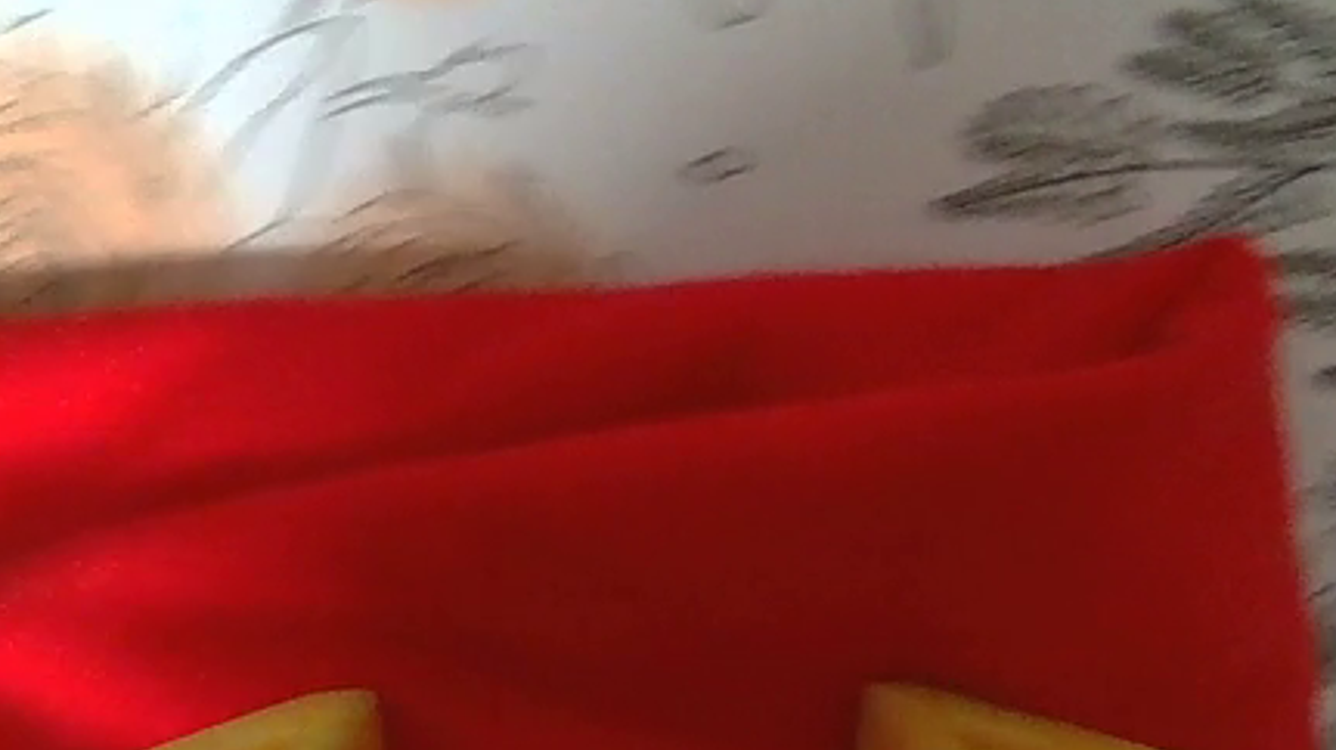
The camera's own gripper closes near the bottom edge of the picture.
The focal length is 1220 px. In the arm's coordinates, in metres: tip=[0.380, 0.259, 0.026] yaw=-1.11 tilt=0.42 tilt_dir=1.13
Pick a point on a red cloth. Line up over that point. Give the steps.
Red cloth: pixel (618, 537)
Spot straight below the gripper: (625, 742)
Error right in the image ≈ 0.000 m
Error up in the image ≈ 0.017 m
Image right, in the arm's axes = (cos(yaw), sin(yaw)) = (cos(-1.11), sin(-1.11)) = (0.445, -0.896)
Image up, in the arm's axes = (-sin(yaw), cos(yaw)) = (0.896, 0.445)
Move = error right · image right + error up · image up = 0.000 · (0.445, -0.896) + 0.017 · (0.896, 0.445) = (0.015, 0.008) m
Target = tip + move = (0.380, 0.259) + (0.015, 0.008) = (0.395, 0.267) m
Length of the move = √(0.015² + 0.008²) = 0.017 m
Lined up before moving (within 0.02 m)? 0.017 < 0.02, so yes
